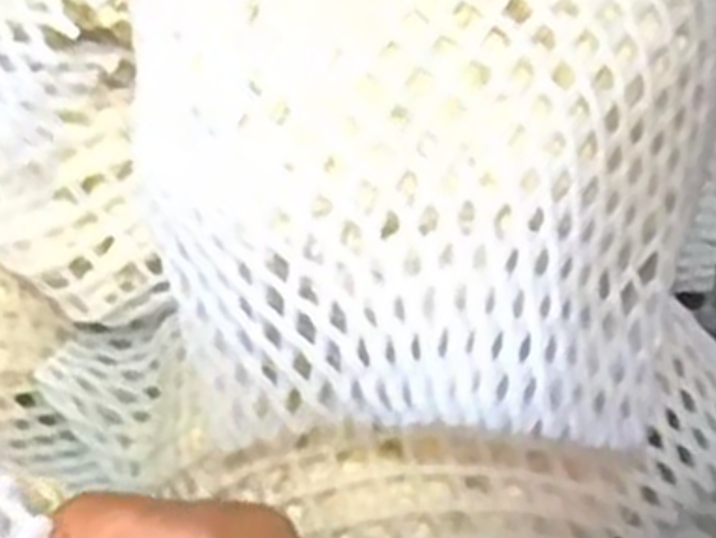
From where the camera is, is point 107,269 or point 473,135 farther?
point 107,269

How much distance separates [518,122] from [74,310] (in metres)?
0.20

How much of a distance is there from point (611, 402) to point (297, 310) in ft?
0.32

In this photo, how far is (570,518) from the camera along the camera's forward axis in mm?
465

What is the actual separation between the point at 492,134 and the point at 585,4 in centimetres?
5.0

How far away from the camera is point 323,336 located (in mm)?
424

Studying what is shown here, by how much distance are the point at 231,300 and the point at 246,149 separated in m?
0.05

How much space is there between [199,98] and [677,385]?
190 millimetres

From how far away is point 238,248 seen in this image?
42.4 cm

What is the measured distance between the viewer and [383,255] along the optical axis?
412 mm

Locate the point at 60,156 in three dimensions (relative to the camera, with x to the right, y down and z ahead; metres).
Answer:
(-0.103, -0.039, 0.505)

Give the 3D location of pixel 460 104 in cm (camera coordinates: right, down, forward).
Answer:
(2.9, -4.7, 41.0)

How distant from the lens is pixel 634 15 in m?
0.42

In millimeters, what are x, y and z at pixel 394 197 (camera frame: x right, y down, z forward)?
(10, -20, 409)

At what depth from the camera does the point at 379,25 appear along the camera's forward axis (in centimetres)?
41.6

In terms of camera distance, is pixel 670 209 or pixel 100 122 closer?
pixel 670 209

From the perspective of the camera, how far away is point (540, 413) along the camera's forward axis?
41.2 centimetres

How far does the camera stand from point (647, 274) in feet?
1.44

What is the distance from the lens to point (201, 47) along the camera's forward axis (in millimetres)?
430

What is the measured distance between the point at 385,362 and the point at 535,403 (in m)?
0.04
